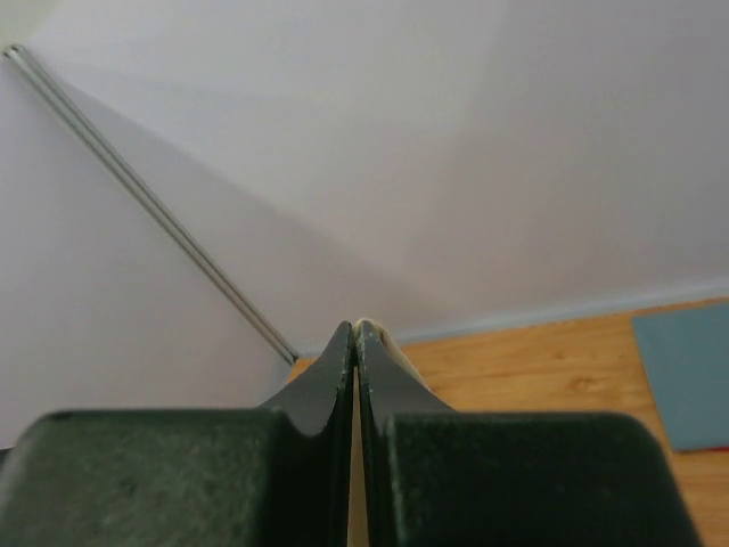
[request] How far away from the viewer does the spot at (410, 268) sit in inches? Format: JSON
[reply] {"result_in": 37.0}
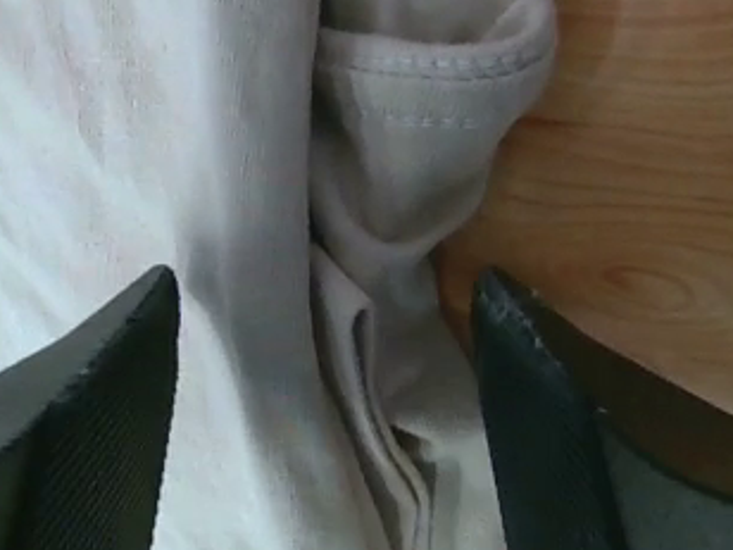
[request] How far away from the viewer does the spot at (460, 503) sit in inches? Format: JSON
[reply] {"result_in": 6.5}
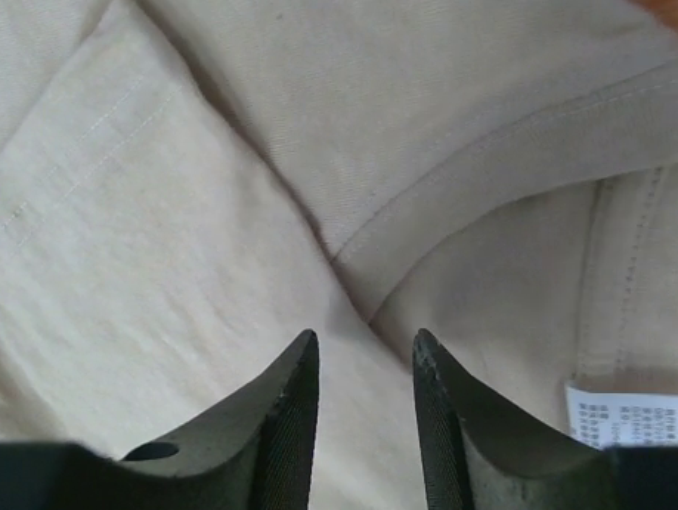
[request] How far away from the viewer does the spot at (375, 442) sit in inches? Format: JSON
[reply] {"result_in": 7.2}
